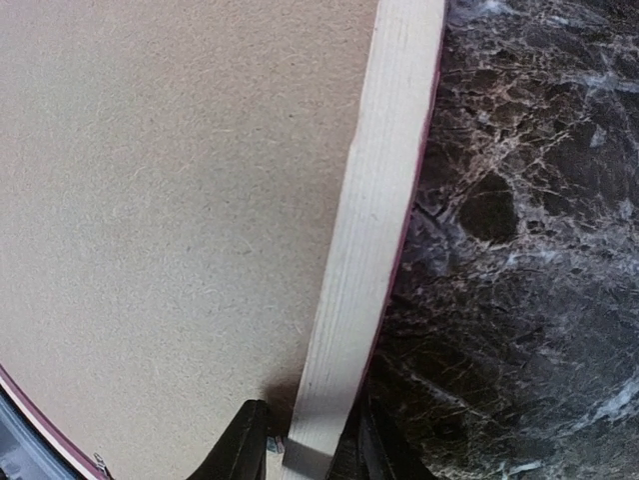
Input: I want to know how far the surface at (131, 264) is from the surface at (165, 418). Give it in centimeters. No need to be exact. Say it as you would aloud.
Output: Seven centimetres
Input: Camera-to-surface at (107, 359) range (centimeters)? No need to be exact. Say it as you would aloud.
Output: Thirteen centimetres
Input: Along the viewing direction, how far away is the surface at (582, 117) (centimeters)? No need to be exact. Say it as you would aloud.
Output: Six centimetres
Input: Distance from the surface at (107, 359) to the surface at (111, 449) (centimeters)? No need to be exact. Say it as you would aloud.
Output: Seven centimetres
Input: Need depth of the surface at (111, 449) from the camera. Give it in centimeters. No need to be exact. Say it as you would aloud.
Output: Fourteen centimetres
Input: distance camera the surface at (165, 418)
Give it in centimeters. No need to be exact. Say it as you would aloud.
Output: Thirteen centimetres
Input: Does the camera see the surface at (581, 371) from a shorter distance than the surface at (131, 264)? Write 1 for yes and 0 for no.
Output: 1
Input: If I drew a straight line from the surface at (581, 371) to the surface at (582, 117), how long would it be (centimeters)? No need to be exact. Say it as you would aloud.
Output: Seven centimetres
